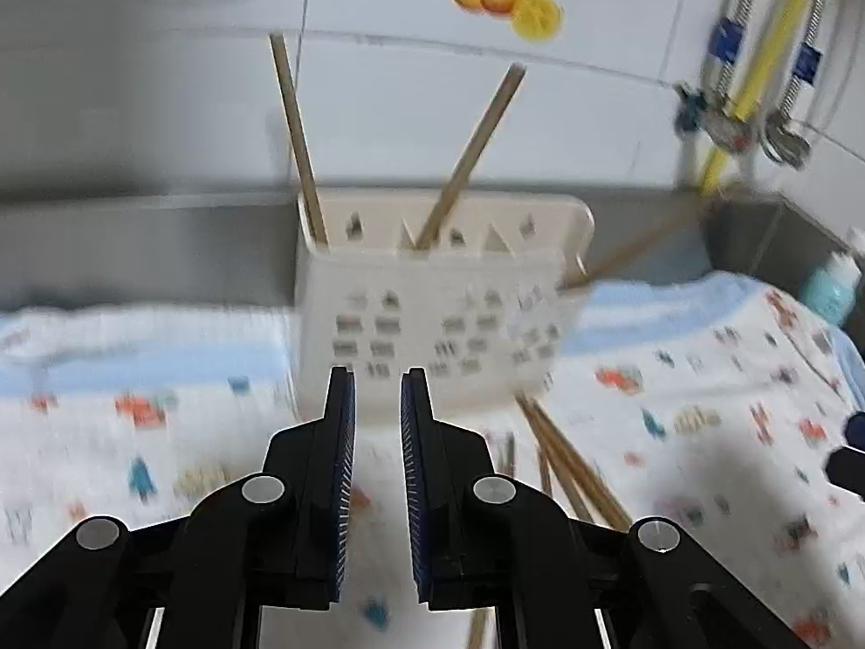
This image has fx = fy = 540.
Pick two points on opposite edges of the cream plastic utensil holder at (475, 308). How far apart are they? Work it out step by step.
Actual size ≈ 12.3 cm
Edges: (441, 406), (445, 222)
Size in pixels = √((445 - 441)² + (406 - 222)²) = 184 px
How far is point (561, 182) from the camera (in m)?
0.470
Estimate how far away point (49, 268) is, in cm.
33.8
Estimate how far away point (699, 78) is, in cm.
44.8
